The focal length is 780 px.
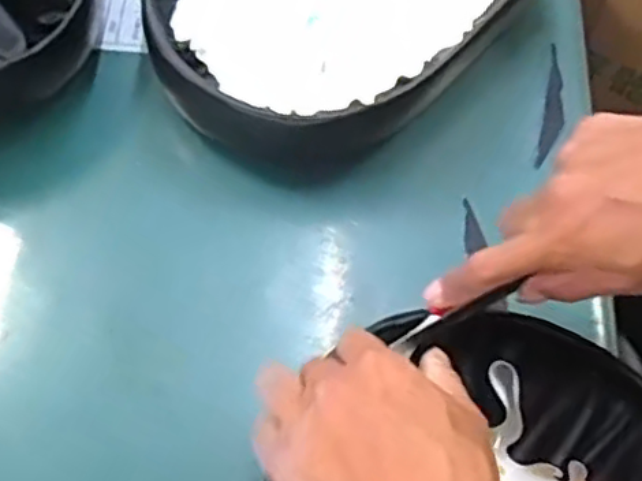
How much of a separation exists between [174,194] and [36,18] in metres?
0.139

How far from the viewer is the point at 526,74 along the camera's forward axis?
0.560m

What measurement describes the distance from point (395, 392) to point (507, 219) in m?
0.123

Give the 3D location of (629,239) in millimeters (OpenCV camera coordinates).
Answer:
(126, 1, 334)

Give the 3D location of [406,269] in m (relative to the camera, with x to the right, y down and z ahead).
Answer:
(0.054, 0.020, 0.504)

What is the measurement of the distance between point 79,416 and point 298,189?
201mm

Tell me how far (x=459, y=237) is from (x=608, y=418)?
0.511 ft

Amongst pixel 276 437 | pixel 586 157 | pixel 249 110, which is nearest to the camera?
pixel 276 437

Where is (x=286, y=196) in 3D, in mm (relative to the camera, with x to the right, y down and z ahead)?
(-24, -28, 522)

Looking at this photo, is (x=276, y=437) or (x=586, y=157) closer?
(x=276, y=437)

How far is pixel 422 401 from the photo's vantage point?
299 millimetres

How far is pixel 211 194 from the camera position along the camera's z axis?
52.3cm

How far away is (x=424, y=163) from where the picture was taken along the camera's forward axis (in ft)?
1.727

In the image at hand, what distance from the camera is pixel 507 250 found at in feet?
1.167

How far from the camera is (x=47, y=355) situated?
0.467 metres

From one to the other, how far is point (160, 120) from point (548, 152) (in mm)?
265

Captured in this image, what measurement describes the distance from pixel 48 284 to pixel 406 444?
0.954ft

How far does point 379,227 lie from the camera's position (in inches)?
20.17

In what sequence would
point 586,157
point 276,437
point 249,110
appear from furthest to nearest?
1. point 249,110
2. point 586,157
3. point 276,437

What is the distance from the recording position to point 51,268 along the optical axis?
49.0cm

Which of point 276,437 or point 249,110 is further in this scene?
point 249,110

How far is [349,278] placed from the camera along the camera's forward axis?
1.640 ft
